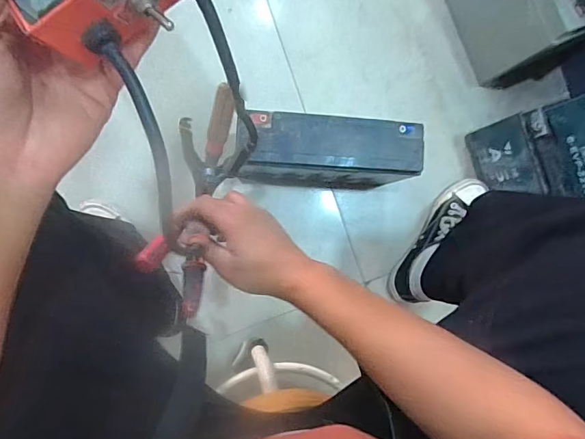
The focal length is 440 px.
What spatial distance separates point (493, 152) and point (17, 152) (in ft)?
2.305

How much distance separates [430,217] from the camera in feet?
2.565

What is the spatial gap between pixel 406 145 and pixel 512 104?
354mm

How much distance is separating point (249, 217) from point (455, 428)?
0.244m

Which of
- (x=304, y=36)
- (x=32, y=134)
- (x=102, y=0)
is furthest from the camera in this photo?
(x=304, y=36)

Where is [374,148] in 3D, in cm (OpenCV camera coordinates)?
(11.5, -9.9, 60.6)

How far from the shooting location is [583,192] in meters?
0.618

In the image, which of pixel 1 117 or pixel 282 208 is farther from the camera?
pixel 282 208

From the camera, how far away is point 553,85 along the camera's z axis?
2.654 ft

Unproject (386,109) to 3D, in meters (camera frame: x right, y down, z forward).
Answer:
(0.169, -0.199, 0.785)

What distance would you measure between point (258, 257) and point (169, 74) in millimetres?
458

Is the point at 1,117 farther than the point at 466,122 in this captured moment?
No

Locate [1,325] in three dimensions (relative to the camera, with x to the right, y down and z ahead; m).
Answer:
(-0.179, 0.065, 0.267)

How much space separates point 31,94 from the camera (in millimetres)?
256

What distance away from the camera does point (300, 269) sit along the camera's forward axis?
392mm

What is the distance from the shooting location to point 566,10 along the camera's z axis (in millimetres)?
600

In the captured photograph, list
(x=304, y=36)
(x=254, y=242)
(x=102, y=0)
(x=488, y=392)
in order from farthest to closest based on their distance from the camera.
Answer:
(x=304, y=36) → (x=254, y=242) → (x=488, y=392) → (x=102, y=0)

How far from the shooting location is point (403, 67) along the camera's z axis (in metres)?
0.785

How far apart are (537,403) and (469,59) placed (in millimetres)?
670

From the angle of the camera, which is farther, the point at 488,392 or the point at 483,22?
the point at 483,22

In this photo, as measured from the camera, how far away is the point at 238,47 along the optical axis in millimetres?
742

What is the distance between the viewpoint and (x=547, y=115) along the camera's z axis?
0.637 metres

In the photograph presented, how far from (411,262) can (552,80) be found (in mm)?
442
